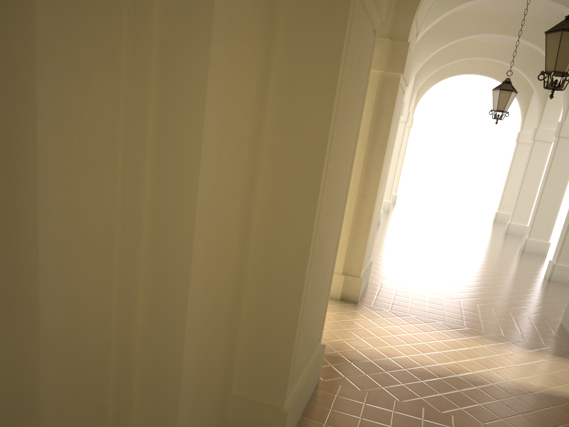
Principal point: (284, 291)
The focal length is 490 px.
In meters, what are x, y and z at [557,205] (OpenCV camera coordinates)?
(8.44, -2.63, 15.03)

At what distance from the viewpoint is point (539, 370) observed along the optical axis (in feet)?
21.6

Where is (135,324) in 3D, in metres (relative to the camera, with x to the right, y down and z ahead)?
(-0.88, 0.20, 2.88)

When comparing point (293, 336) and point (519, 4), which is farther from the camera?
point (519, 4)

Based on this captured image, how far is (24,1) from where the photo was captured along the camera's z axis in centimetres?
177

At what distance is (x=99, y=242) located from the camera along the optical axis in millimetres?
2438

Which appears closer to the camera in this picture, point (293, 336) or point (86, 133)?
point (86, 133)

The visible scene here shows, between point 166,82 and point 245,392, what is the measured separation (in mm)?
2458

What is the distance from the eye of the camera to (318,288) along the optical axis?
4.30 m

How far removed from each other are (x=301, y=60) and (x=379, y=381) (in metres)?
3.61

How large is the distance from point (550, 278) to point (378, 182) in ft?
22.8

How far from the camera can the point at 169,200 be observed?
2.66 m

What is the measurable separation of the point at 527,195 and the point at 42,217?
19827 mm

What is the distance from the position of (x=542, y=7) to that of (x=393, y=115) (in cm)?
902

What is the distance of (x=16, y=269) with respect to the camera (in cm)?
211

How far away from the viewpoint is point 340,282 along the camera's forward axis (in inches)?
318

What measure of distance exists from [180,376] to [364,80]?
9.62 ft

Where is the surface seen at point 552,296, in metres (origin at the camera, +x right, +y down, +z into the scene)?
(5.84, 0.11, 10.60)

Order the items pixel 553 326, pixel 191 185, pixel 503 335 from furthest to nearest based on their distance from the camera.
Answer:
pixel 553 326
pixel 503 335
pixel 191 185

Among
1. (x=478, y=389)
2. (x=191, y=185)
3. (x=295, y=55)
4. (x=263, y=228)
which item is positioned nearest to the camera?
(x=191, y=185)

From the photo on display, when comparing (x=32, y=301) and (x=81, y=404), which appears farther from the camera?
(x=81, y=404)

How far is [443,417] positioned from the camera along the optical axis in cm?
501

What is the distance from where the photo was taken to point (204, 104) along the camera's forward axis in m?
2.46
